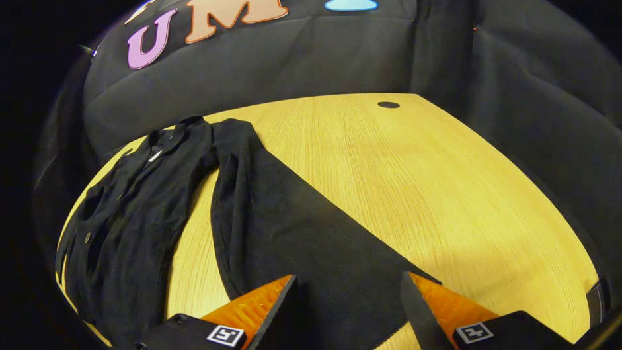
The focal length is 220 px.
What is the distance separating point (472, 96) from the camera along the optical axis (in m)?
0.637

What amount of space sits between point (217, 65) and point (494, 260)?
802 millimetres

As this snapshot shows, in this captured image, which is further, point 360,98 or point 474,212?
point 360,98

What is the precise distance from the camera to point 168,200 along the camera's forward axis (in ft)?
0.857

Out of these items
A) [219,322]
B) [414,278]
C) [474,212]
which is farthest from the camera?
[474,212]

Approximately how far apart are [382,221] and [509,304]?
161mm

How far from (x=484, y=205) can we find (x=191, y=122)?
0.593 m

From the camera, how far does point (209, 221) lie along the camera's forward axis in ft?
0.756

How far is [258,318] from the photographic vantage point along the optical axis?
83 millimetres

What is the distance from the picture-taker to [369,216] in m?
0.208

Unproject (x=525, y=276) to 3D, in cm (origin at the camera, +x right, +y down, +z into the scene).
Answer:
(20.6, 10.1, 10.8)

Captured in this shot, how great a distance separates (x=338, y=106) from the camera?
513 mm

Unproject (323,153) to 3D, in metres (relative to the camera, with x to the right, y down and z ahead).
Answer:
(0.018, -0.037, 0.322)

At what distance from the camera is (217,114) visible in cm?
60.9

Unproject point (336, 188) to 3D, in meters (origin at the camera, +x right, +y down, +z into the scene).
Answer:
(0.030, 0.017, 0.250)

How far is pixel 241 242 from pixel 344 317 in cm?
12.2

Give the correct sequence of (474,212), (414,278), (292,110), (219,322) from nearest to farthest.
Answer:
1. (219,322)
2. (414,278)
3. (474,212)
4. (292,110)

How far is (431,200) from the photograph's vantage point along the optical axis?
21.7 centimetres

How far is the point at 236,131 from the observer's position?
1.265 feet

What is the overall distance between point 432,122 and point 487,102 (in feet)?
1.514

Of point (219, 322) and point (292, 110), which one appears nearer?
point (219, 322)

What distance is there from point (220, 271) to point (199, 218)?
0.306ft

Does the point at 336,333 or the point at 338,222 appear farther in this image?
the point at 338,222
